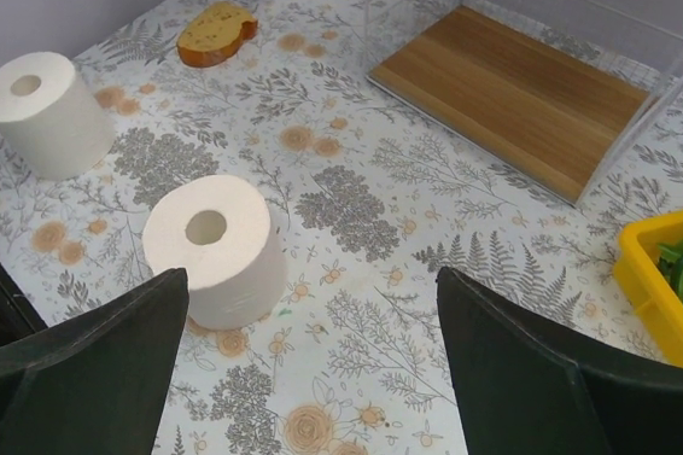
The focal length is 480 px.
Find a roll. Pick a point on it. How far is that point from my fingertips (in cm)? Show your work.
Where the fingertips would meet: pixel (311, 280), depth ≈ 14.9 cm
Roll: pixel (38, 101), depth ≈ 49.8 cm
Forward = object depth − fingertip depth = 49.8 − 14.9 = 34.9 cm
Right of the fingertips ≈ -29.3 cm
Down from the fingertips ≈ -14.3 cm
Total distance = √(forward² + right² + down²) = √(34.9² + (-29.3)² + (-14.3)²) = 47.8 cm
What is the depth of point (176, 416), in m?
0.412
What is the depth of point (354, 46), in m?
0.653
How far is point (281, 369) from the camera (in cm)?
42.6
